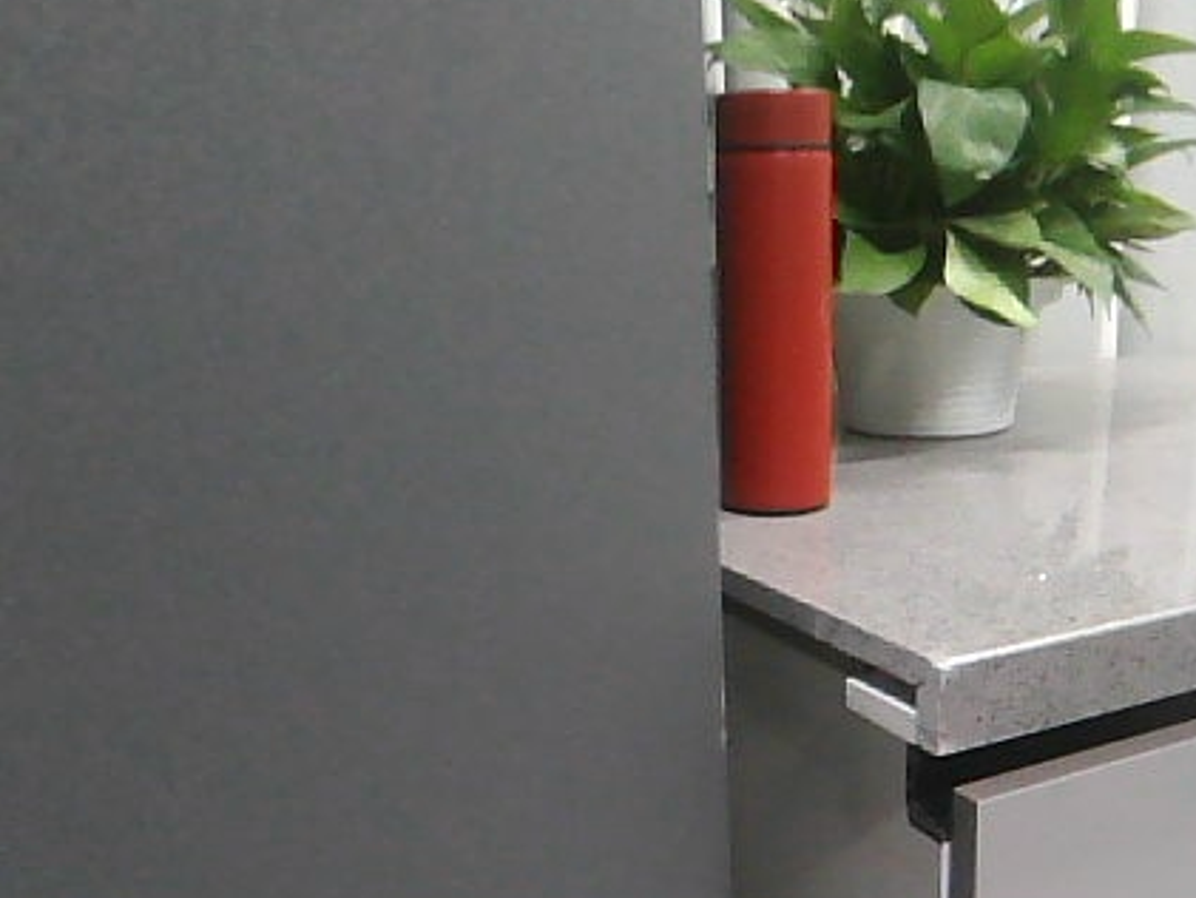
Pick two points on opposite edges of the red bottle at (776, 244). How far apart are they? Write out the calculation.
Real span ≈ 25.7 cm
Endpoints: (776, 89), (776, 515)
Apparent span = 515 − 89 = 426 px
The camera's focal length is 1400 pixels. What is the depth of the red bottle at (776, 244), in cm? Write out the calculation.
Depth = focal length × real span / apparent span = 1400 × 25.7 / 426 = 84.5 cm
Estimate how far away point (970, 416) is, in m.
1.18
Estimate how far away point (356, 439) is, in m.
0.44
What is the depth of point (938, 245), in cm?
105.5
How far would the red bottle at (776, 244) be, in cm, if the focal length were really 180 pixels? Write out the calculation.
Depth = focal length × real span / apparent span = 180 × 25.7 / 426 = 10.9 cm
